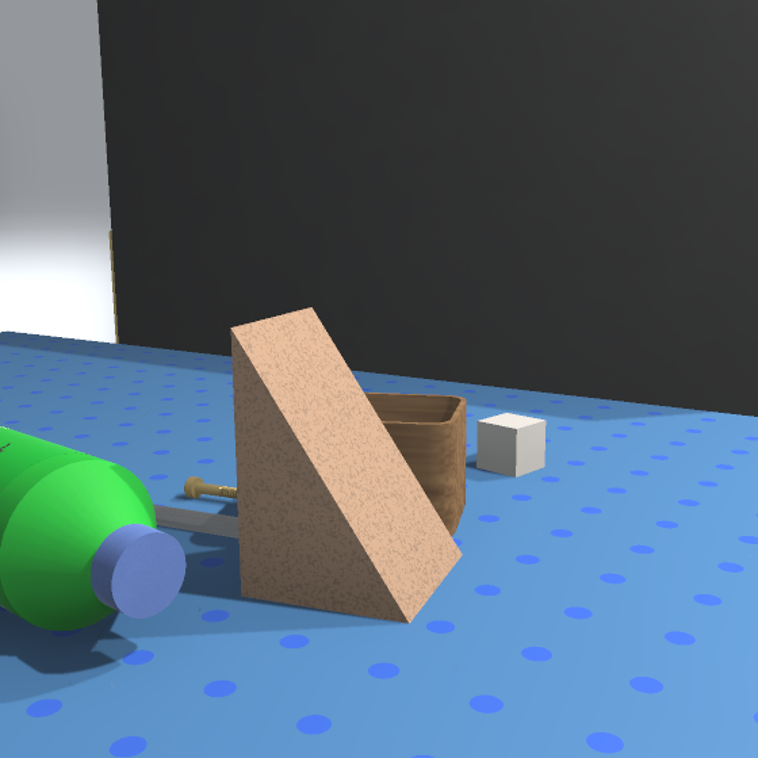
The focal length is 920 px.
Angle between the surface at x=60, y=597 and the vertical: 22 degrees
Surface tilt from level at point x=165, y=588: 90 degrees
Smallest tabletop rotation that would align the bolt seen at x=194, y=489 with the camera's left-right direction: 24 degrees
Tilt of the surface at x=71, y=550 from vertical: 22 degrees
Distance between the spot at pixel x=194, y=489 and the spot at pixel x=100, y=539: 17.8 centimetres
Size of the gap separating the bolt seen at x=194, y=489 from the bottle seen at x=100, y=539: 8.6 centimetres
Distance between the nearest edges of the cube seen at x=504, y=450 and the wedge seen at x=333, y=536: 12.4 centimetres
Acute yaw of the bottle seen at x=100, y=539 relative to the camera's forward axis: 48 degrees
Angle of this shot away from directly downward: 79 degrees
